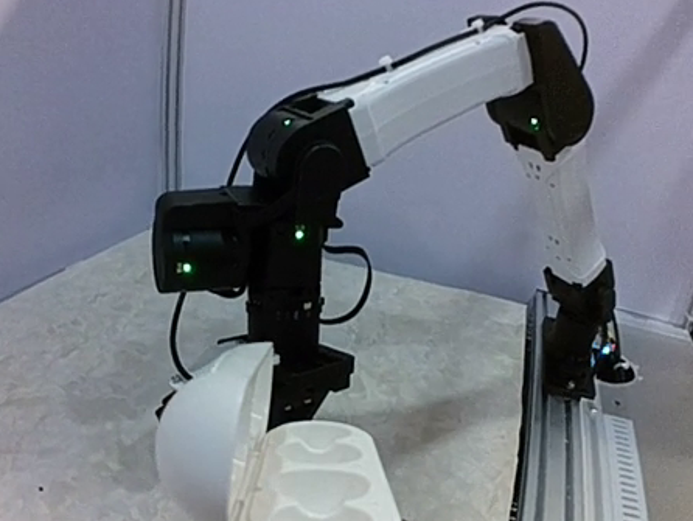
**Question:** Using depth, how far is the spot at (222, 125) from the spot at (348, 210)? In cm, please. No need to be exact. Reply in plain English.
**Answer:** The segment joining the spot at (222, 125) and the spot at (348, 210) has a length of 30cm.

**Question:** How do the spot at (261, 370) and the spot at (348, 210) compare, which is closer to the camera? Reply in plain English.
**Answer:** The nearer to the camera, of the spot at (261, 370) and the spot at (348, 210), is the spot at (261, 370).

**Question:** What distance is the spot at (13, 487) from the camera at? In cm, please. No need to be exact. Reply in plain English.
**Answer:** The distance from the camera to the spot at (13, 487) is 37cm.

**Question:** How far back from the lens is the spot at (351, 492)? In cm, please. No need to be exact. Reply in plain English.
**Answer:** The z-distance from the camera to the spot at (351, 492) is 7cm.

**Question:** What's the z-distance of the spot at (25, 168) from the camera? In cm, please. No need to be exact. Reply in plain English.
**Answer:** In this image, the depth of the spot at (25, 168) is roughly 68cm.

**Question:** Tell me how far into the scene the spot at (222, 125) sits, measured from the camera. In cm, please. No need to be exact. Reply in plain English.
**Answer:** The spot at (222, 125) is at a depth of 98cm.

